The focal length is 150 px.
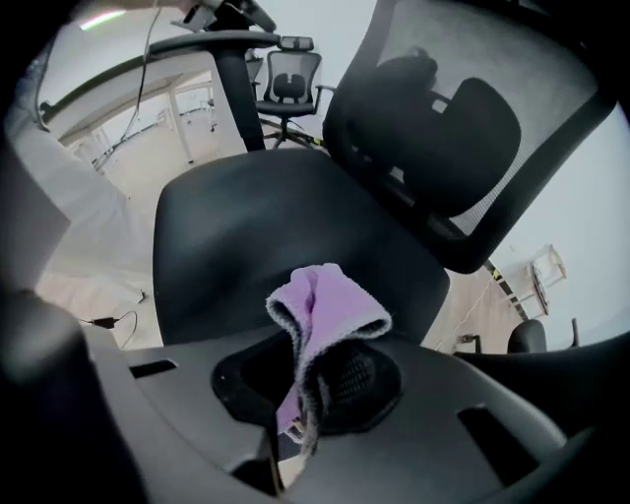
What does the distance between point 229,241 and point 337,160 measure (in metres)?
0.37

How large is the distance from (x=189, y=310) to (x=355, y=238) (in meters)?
0.25

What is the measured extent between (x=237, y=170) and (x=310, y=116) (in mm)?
1682

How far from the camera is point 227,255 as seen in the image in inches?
7.10

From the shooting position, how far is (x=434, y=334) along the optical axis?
0.60 m

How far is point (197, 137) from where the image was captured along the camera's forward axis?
4.662 ft

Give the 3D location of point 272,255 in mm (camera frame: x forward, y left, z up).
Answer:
(192, 56, -8)

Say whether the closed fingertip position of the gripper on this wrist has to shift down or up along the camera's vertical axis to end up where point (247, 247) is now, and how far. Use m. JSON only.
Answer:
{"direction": "up", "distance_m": 0.056}

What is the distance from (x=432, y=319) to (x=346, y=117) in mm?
423

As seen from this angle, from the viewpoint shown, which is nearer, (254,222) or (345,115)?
(254,222)

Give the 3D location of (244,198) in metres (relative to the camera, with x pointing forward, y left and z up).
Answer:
(0.230, 0.118, 0.086)

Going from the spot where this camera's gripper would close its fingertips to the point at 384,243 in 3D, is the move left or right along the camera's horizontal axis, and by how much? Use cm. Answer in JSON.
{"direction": "right", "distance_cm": 12.3}

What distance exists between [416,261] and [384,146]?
0.755 ft

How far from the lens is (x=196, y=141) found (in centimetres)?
134.3

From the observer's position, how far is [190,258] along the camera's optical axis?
16.8cm

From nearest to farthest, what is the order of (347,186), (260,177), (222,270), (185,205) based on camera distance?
(222,270) < (185,205) < (260,177) < (347,186)

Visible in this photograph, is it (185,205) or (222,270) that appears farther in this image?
(185,205)

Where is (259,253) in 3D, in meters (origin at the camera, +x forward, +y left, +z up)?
(0.190, 0.073, -0.005)

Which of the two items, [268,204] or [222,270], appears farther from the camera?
[268,204]

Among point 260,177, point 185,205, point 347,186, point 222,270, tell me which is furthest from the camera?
point 347,186

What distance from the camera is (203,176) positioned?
235 mm

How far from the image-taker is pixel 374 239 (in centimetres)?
23.8

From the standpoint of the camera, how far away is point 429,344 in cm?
57.0

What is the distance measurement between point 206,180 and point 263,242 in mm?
185

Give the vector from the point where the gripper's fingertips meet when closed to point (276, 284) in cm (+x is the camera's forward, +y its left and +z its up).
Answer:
(6.7, 4.0, 1.0)

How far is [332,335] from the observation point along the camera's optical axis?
74mm

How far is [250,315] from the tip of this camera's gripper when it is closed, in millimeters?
81
